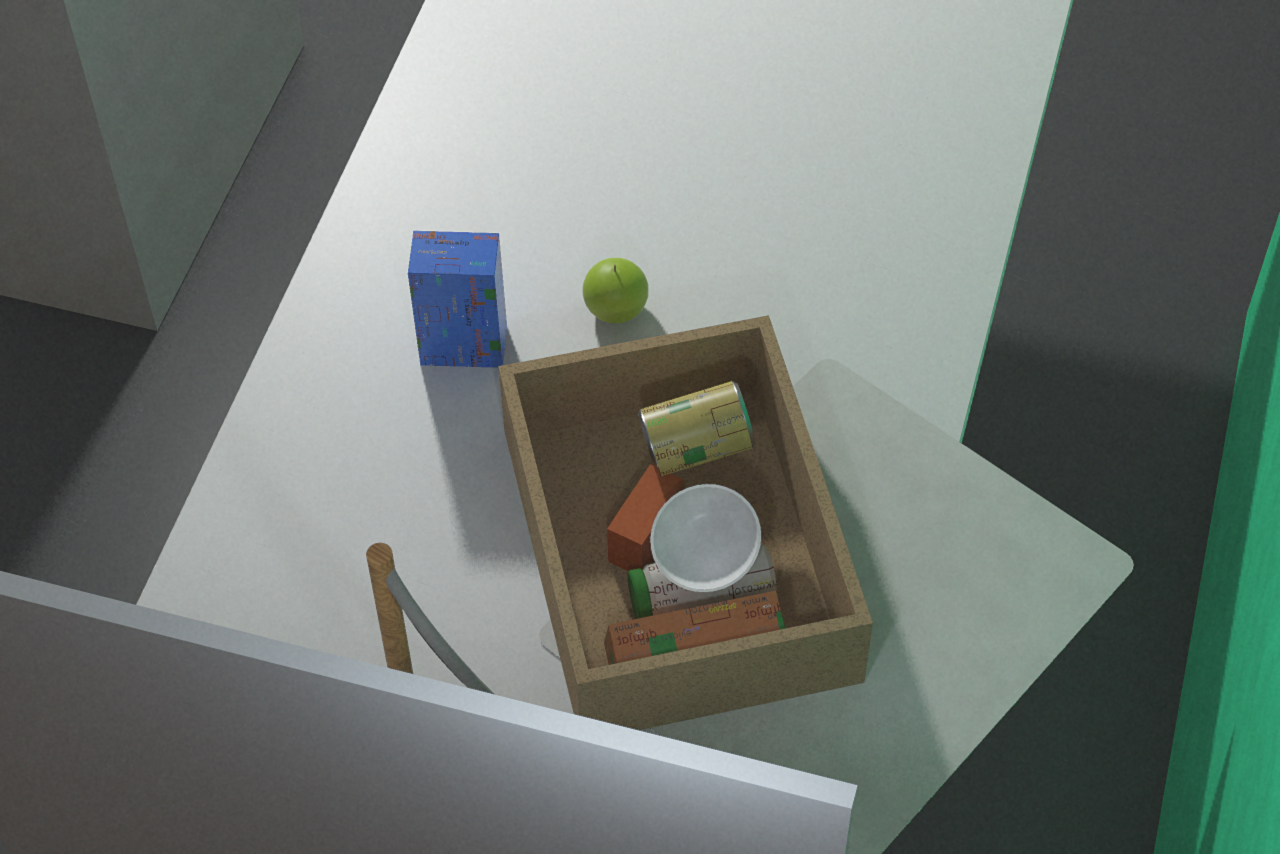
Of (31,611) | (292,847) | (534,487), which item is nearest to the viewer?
(31,611)

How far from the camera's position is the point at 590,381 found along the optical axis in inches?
100.71

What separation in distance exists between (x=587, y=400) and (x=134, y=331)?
1.318m

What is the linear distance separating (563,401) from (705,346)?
16.7 centimetres

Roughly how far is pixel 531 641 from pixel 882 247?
66.8cm

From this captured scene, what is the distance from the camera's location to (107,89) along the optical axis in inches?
129.58

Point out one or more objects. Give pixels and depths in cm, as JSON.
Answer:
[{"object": "bowl", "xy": [705, 538], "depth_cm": 244.1}, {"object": "box", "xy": [458, 298], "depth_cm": 257.3}]

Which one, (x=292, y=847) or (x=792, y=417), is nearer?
(x=292, y=847)

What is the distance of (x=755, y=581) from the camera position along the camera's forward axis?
243.8cm

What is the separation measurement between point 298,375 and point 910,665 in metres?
0.770

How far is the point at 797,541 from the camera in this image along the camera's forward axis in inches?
99.51

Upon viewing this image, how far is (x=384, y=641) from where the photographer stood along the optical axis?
2178mm

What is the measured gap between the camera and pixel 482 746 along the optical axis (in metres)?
1.842

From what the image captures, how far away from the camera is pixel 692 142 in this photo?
113.09 inches

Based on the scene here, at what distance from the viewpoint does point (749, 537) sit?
242.4 centimetres

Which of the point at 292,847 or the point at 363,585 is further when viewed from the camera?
the point at 363,585

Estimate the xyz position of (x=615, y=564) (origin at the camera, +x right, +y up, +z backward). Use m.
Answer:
(-0.026, -0.147, -2.510)

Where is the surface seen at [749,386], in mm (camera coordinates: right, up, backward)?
(123, 45, -2634)
